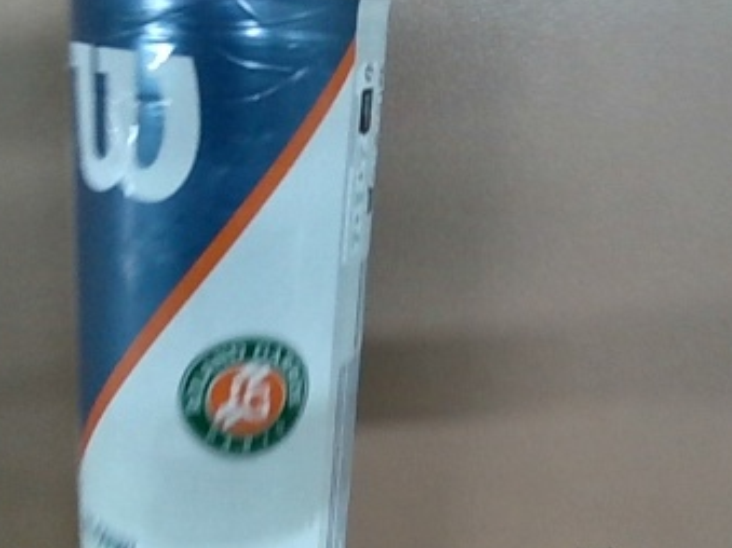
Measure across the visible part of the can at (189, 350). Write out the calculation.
True size: about 6.6 cm
Endpoints: (80, 350), (359, 350)
Apparent size = 359 - 80 = 279 px
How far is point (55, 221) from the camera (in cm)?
24.5
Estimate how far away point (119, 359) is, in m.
0.19
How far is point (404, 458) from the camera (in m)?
0.27
